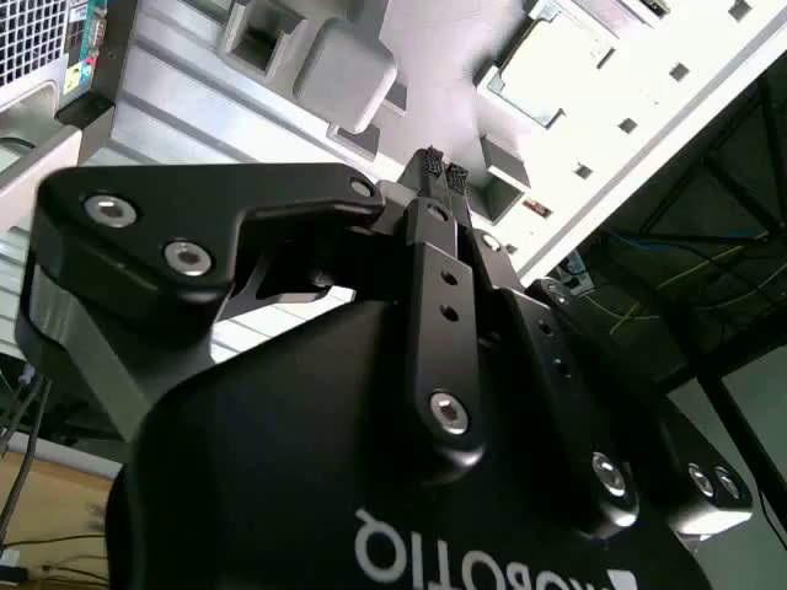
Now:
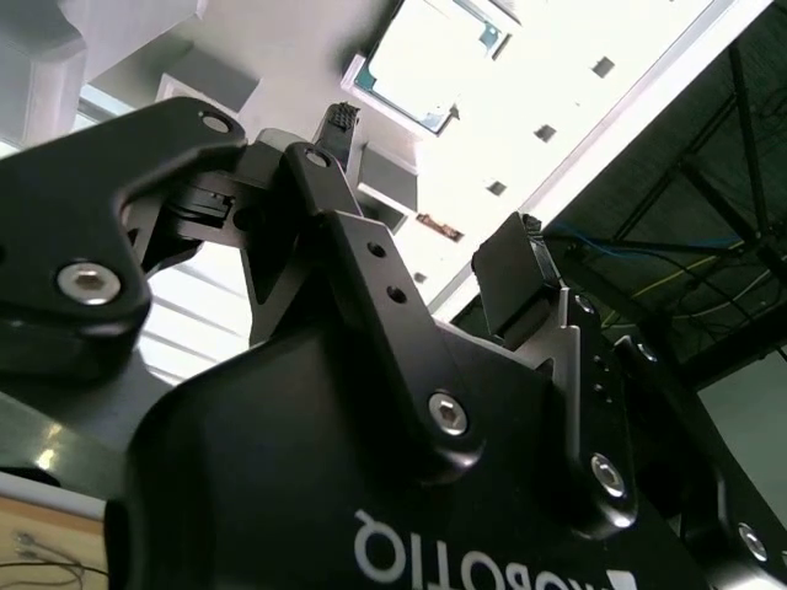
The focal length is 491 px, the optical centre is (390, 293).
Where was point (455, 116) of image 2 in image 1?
[562, 113]
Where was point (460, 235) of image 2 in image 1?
[549, 212]
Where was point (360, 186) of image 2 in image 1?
[490, 168]
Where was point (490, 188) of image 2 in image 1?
[577, 172]
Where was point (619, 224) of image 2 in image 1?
[644, 217]
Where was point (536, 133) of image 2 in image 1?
[620, 126]
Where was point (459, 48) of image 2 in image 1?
[572, 60]
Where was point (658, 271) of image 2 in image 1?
[682, 262]
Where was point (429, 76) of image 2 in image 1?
[546, 82]
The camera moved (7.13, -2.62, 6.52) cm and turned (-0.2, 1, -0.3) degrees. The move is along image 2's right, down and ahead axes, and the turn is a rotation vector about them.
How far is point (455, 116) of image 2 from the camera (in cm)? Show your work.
Same point in image 1: (562, 113)
Lens distortion: small
With the camera's turn undone = (562, 113) rotated by (0.2, -1, 0.3) degrees = (554, 113)
Parallax in x = 554 − 455 = 99 px
Pixels from centre = 554 − 390 = 164 px
Depth = (focal length × move right − pixels from centre × move ahead) / parallax = (491 × 7.13 − 164 × 6.52) / 99 = (3500.83 − 1069.28) / 99 = 2431.55 / 99 = 24.6 cm
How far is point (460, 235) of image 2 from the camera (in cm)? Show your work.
Same point in image 1: (549, 212)
Lens distortion: small
With the camera's turn undone = (549, 212) rotated by (0.2, -1, 0.3) degrees = (540, 211)
Parallax in x = 540 − 460 = 80 px
Pixels from centre = 540 − 390 = 150 px
Depth = (focal length × move right − pixels from centre × move ahead) / parallax = (491 × 7.13 − 150 × 6.52) / 80 = (3500.83 − 978) / 80 = 2522.83 / 80 = 31.5 cm
